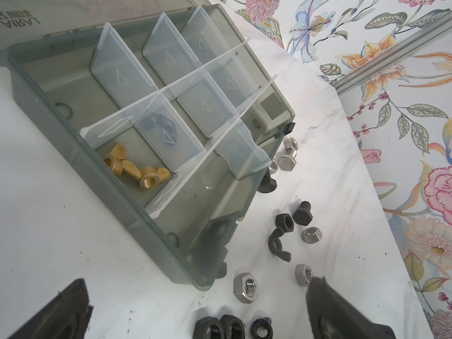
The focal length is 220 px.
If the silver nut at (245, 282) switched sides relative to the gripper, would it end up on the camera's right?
no
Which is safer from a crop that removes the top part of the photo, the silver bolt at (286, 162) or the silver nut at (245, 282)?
the silver nut
